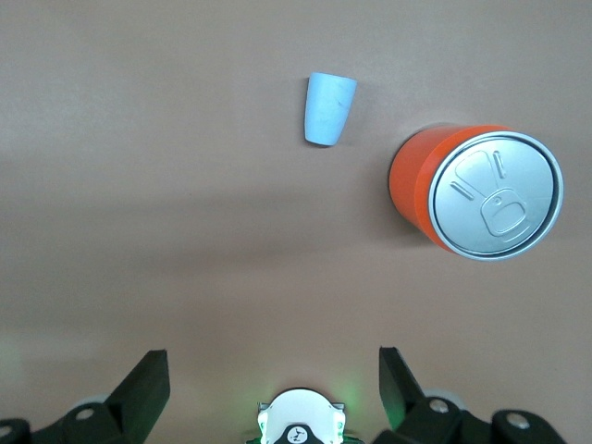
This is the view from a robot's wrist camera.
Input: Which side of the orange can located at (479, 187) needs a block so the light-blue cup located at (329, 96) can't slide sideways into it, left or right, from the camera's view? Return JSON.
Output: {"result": "left"}
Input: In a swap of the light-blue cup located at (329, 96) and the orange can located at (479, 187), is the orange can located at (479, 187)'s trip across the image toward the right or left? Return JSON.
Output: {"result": "left"}
